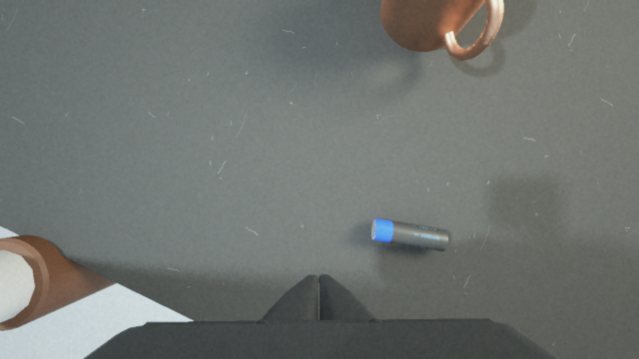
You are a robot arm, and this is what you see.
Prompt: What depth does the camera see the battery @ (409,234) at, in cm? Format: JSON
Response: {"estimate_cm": 24.1}

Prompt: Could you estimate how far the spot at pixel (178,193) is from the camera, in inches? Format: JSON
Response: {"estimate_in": 10.5}

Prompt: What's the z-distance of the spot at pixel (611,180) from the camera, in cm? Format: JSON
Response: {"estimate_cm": 26.2}

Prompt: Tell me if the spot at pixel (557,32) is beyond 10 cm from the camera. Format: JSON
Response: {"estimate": true}

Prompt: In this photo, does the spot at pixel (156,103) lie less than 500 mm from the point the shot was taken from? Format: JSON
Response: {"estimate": true}

